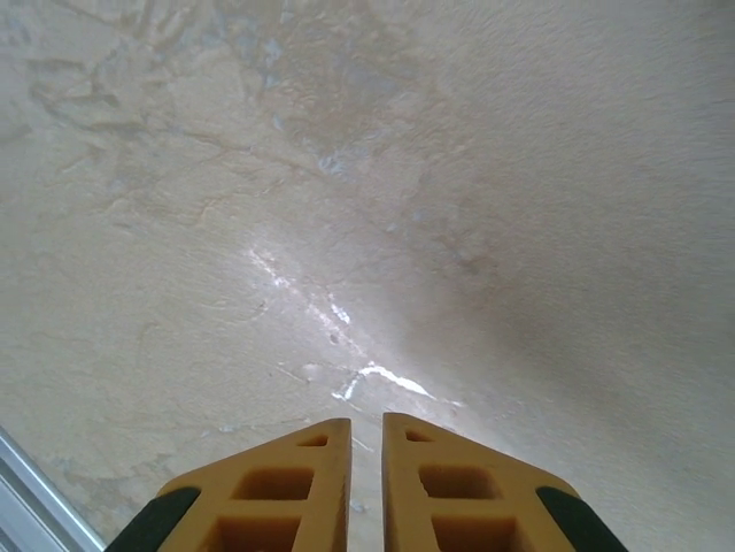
The camera sees the surface at (84, 531) at a depth of 18.6 centimetres.
The surface at (97, 498) appears at a camera distance of 18.1 centimetres.
The depth at the surface at (82, 87) is 15.5 centimetres.
The depth of the surface at (77, 252) is 16.6 centimetres.
Along the camera's viewing axis, the surface at (659, 297) is 11.4 centimetres out.
The camera is separated from the surface at (252, 382) by 15.2 centimetres.
The estimated depth of the surface at (486, 487) from the camera is 7.0 centimetres.
